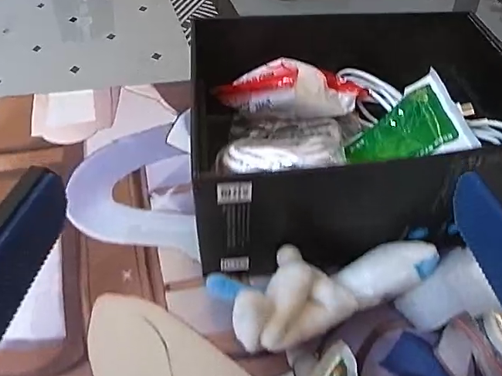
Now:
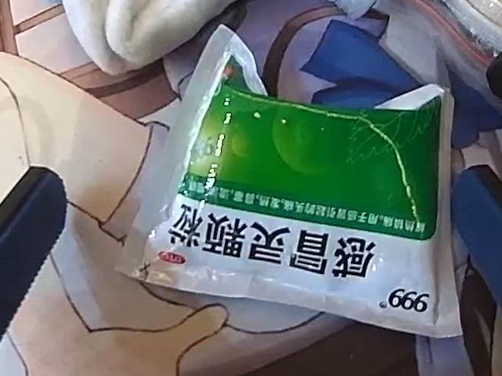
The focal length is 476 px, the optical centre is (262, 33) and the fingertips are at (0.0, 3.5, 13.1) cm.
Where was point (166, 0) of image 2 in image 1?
[307, 321]
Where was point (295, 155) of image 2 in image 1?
out of view
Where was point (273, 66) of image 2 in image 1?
[360, 359]
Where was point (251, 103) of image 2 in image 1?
out of view
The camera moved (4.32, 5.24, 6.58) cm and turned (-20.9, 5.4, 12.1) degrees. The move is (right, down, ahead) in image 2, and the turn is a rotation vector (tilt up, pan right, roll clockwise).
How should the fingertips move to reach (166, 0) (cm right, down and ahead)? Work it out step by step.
Match in image 1: (307, 321)
Lens distortion: too large to triangulate
Depth ≈ 12.5 cm
Right of the camera = (x - centre x) * depth / focal length = (166 - 262) * 12.5 / 476 = -2.5 cm
Down from the camera = (y - centre y) * depth / focal length = (0 - 33) * 12.5 / 476 = -0.9 cm
From the fingertips = (right, down, depth) - fingertips = (-2.5, -0.9, 12.5) - (0.0, 3.5, 13.1) = (-2.5, -4.4, -0.6) cm
Between the fingers? no
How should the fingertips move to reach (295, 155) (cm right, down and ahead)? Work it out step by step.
Match in image 1: out of view, so can't triangulate
Depth ≈ 10.8 cm
Right of the camera = (x - centre x) * depth / focal length = (295 - 262) * 10.8 / 476 = 0.7 cm
Down from the camera = (y - centre y) * depth / focal length = (155 - 33) * 10.8 / 476 = 2.8 cm
From the fingertips = (right, down, depth) - fingertips = (0.7, 2.8, 10.8) - (0.0, 3.5, 13.1) = (0.7, -0.7, -2.3) cm
Between the fingers? maybe
